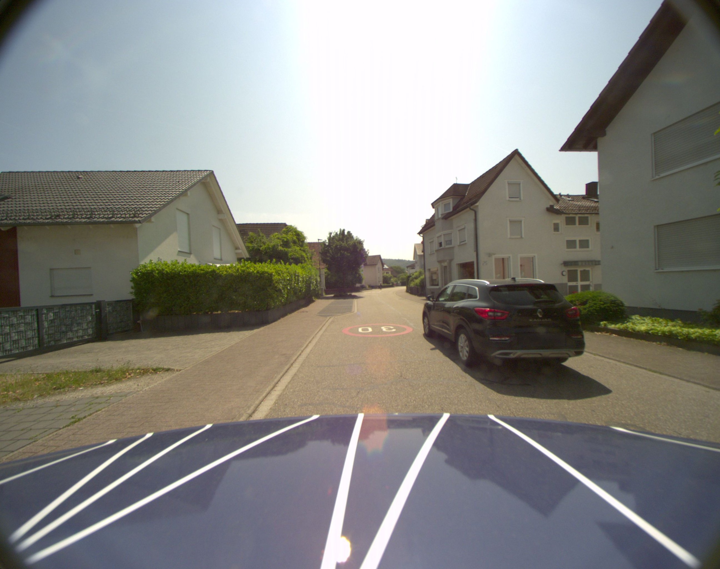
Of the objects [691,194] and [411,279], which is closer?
[691,194]

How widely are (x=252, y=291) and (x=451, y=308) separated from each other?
25.5 feet

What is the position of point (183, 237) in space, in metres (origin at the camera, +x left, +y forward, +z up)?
(9.30, 13.20, 2.58)

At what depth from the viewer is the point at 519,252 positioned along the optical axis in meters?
17.0

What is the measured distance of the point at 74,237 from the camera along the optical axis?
32.4 feet

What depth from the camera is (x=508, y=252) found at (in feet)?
55.4

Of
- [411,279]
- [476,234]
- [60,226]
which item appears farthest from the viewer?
[411,279]

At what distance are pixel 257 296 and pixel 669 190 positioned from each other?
13.6 meters

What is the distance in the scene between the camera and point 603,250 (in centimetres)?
892

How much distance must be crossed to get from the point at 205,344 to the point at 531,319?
27.7 feet

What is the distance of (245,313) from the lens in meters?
12.0

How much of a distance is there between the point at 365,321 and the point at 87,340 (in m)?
9.54

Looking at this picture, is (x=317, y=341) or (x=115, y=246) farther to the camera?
(x=115, y=246)

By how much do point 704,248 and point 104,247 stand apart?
63.2 ft

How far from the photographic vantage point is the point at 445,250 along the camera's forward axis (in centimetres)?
2055

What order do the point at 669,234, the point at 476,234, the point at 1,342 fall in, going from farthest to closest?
1. the point at 476,234
2. the point at 669,234
3. the point at 1,342

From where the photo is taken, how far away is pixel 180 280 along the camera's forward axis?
9.79 metres

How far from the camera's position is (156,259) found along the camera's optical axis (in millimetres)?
11115

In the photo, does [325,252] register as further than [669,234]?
Yes

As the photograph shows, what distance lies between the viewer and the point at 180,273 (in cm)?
987

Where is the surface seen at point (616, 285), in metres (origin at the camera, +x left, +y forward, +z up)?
(-8.64, 8.56, 0.05)

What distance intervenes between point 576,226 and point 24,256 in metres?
29.3

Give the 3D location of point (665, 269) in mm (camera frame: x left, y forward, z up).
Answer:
(-8814, 7315, 501)
